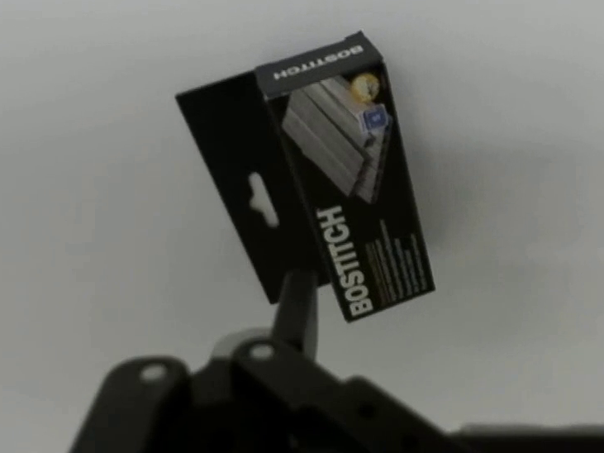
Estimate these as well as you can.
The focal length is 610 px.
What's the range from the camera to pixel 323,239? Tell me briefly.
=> Pixel 323,239 sits about 0.236 meters away.
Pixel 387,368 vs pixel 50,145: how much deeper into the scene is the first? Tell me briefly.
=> 0.095 meters farther.
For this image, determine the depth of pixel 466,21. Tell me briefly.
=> It's 0.223 meters away.
